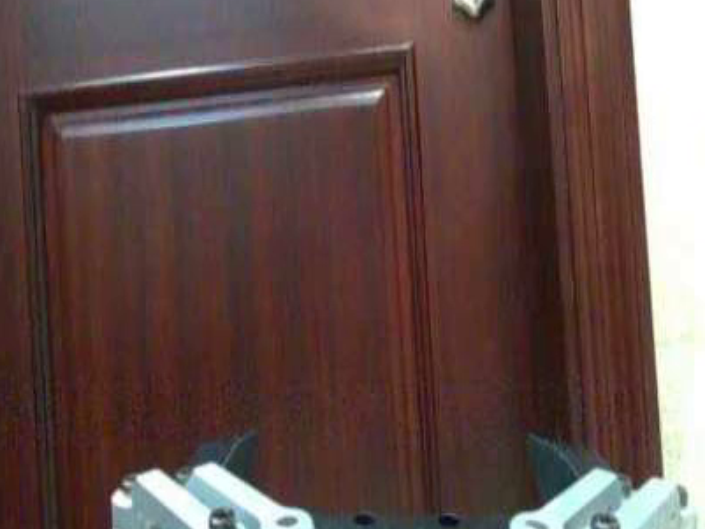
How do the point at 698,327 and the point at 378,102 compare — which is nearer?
the point at 698,327

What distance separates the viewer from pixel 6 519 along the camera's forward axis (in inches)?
25.56

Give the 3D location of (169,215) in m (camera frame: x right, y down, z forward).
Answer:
(-0.206, -0.041, 0.650)

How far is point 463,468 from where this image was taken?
2.069ft

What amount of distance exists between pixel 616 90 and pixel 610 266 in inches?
4.76

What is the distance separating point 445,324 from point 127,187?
0.377 meters

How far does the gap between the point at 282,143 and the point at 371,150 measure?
101mm

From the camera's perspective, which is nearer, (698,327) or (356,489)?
(698,327)

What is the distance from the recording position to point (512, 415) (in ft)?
2.061

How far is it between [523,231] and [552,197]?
0.256 ft

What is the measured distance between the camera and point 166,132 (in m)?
0.652

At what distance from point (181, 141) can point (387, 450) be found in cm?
34.9

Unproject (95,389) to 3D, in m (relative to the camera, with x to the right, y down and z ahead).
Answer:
(-0.289, 0.106, 0.649)

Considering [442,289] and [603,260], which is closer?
[603,260]

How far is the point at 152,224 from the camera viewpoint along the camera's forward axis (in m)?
0.650

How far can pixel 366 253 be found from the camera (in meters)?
0.640

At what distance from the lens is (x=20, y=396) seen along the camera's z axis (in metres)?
0.651

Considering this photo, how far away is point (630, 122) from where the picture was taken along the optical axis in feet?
1.692

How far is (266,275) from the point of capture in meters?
0.644

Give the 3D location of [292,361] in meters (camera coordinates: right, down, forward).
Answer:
(-0.067, 0.081, 0.641)

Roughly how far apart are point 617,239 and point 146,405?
50.9 cm
